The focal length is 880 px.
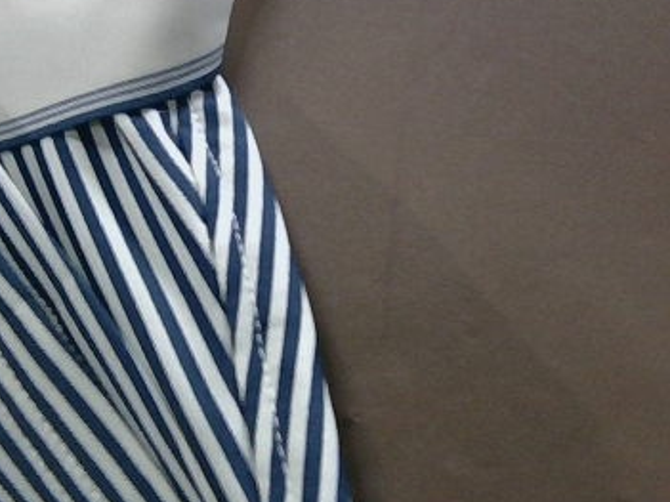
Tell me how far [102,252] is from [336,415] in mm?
61

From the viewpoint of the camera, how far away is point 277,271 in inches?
7.39

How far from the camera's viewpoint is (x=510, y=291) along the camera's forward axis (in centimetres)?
18.9

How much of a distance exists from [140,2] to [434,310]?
93 millimetres

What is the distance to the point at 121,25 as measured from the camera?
192 millimetres

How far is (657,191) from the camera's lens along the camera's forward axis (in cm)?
18.9

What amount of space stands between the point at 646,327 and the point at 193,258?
9.4cm

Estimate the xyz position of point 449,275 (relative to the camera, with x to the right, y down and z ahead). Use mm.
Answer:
(24, 5, 191)

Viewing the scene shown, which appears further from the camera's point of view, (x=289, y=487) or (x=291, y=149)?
(x=291, y=149)

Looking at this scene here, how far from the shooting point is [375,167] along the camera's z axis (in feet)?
0.64

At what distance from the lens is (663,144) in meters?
0.19

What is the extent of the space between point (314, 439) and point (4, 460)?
65 millimetres

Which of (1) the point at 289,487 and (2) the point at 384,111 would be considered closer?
(1) the point at 289,487

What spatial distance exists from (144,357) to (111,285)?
0.02 metres

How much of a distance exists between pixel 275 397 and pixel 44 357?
50 millimetres

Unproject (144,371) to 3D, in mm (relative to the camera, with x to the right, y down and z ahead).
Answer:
(-39, 25, 180)

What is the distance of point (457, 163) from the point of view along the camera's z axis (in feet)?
0.64

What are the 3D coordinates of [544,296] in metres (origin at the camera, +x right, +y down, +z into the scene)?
(0.043, 0.009, 0.188)

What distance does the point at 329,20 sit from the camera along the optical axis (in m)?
0.20

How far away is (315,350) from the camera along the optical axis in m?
0.18
